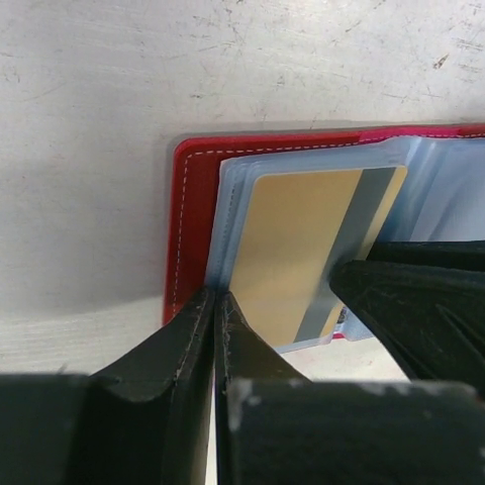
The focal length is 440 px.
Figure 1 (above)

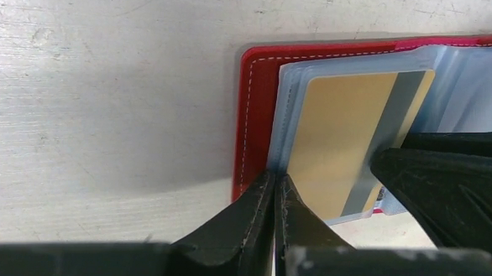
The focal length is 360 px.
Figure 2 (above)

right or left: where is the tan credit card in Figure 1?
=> right
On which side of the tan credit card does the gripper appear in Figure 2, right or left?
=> left
